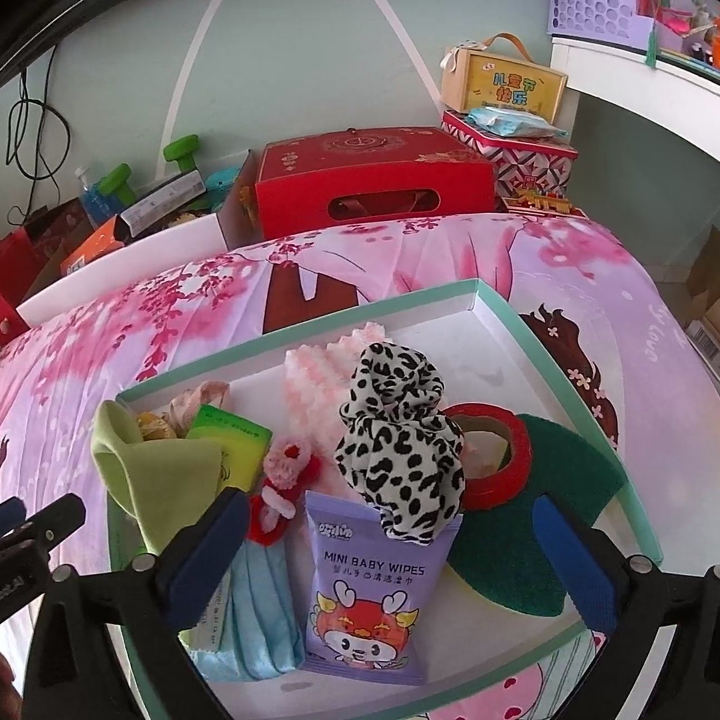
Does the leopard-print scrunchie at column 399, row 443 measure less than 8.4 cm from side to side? yes
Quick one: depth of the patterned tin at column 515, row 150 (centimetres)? 42.2
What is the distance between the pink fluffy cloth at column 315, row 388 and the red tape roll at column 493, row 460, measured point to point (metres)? 0.108
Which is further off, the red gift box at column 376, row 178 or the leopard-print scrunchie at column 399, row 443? red gift box
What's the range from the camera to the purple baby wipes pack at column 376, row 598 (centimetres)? 12.1
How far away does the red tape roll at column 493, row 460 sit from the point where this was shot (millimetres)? 165
